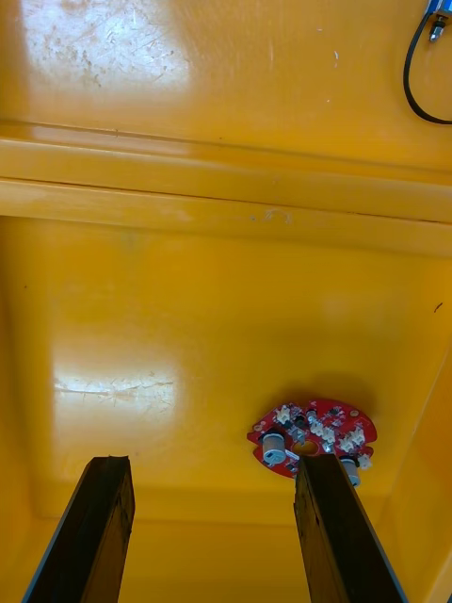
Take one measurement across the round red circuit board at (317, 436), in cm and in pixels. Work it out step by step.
True size ≈ 8.8 cm
Endpoints: (255, 444), (375, 429)
Apparent size = √((375 − 255)² + (444 − 429)²) = 121 px
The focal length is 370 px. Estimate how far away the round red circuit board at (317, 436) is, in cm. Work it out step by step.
Distance from the camera = focal length × true size ÷ apparent size = 370 × 8.8 ÷ 121 = 26.9 cm
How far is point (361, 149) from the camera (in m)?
0.207
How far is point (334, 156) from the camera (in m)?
0.208
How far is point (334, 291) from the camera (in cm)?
24.0
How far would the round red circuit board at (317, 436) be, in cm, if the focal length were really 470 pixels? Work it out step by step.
Distance from the camera = focal length × true size ÷ apparent size = 470 × 8.8 ÷ 121 = 34.2 cm
